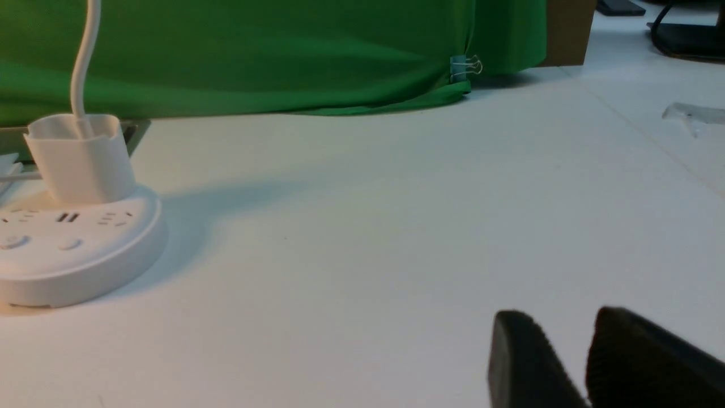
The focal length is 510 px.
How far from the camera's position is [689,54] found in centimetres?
81.1

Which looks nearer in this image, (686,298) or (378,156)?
(686,298)

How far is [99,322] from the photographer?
0.347 metres

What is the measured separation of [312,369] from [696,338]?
0.243 m

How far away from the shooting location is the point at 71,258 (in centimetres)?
35.5

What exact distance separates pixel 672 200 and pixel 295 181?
0.348 m

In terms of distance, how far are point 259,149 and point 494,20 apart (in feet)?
1.120

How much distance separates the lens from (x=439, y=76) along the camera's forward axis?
0.666 m

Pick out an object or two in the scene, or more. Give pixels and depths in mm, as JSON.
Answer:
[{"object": "lamp", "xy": [73, 249], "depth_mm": 362}]

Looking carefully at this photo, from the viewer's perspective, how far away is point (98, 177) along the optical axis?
0.403m

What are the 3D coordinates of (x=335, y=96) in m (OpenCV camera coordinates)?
(-0.048, -0.149, 0.652)

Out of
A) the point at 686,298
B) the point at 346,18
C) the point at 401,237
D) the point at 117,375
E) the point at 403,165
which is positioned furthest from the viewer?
the point at 346,18

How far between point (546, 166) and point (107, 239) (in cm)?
40.3

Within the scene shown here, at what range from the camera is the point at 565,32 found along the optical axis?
756 mm

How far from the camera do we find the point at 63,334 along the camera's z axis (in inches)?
13.30

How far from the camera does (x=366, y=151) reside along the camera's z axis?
1.834ft

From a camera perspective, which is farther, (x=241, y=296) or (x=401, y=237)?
(x=401, y=237)

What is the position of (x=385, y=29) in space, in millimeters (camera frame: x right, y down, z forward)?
(15, -224, 627)
